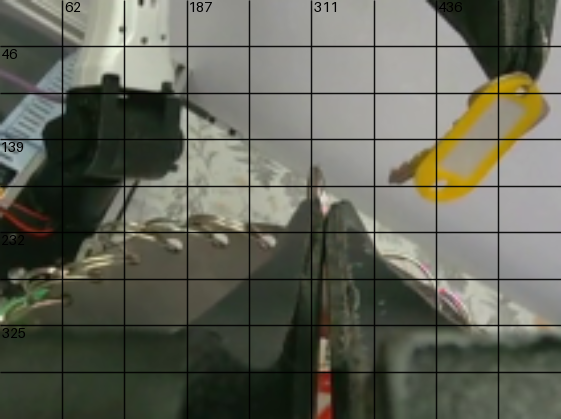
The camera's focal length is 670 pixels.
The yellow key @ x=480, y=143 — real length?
4.6 centimetres.
